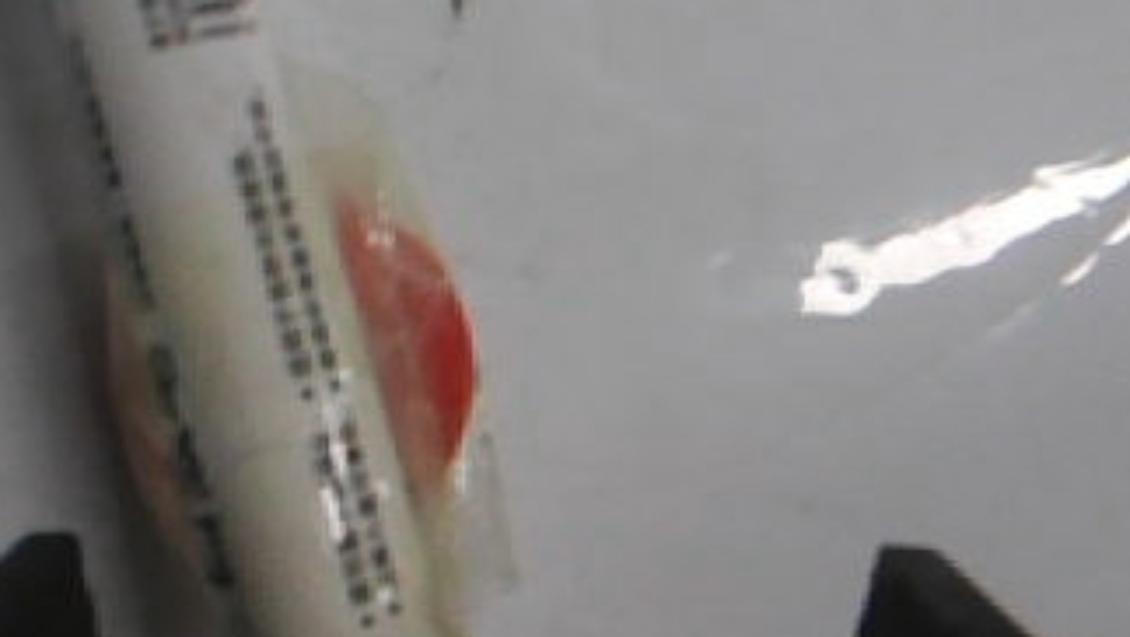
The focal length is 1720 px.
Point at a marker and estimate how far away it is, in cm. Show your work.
Pixel: (239, 250)
Endpoints: (124, 338), (361, 276)
Size in the image = √((361 − 124)² + (338 − 276)²) = 245 px
True size ≈ 1.9 cm
Distance from the camera = focal length × true size / size in the image = 1720 × 1.9 / 245 = 13.3 cm
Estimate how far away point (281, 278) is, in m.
0.128
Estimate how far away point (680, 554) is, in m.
0.166
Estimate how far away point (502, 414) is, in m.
0.160
